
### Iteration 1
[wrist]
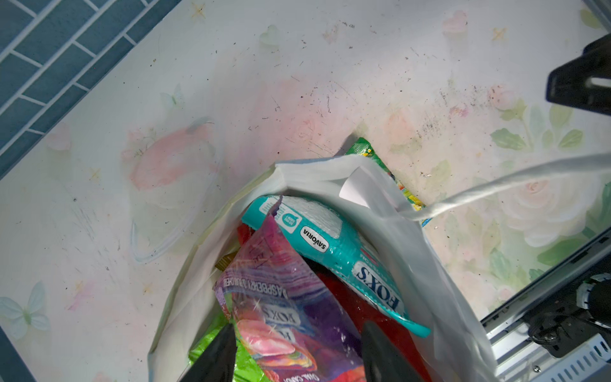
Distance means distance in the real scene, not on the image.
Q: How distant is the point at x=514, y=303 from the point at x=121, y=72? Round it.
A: 0.76 m.

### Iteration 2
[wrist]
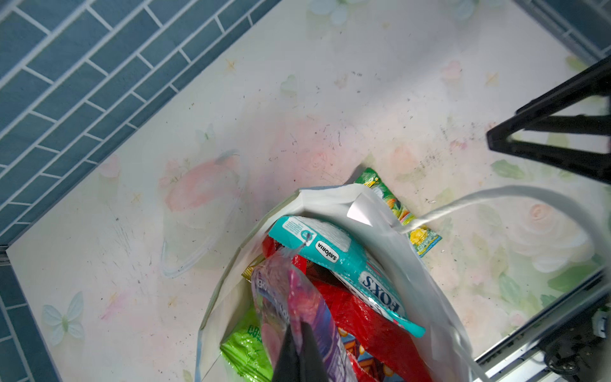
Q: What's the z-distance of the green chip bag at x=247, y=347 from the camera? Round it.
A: 0.20 m.
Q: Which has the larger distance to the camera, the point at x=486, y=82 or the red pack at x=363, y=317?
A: The point at x=486, y=82.
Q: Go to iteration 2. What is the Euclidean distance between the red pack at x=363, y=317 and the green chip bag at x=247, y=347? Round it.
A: 0.11 m.
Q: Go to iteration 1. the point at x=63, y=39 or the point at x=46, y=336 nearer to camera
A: The point at x=63, y=39.
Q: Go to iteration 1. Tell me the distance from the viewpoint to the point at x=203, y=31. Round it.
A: 0.38 m.
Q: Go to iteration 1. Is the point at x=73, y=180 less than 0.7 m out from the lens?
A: Yes.
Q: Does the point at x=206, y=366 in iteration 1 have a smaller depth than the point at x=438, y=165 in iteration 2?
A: Yes.
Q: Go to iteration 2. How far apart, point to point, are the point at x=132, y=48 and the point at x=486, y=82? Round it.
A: 0.62 m.
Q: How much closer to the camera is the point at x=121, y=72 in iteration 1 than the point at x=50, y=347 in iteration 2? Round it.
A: 0.07 m.
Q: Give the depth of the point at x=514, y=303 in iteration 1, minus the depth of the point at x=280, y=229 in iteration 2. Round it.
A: 0.15 m.
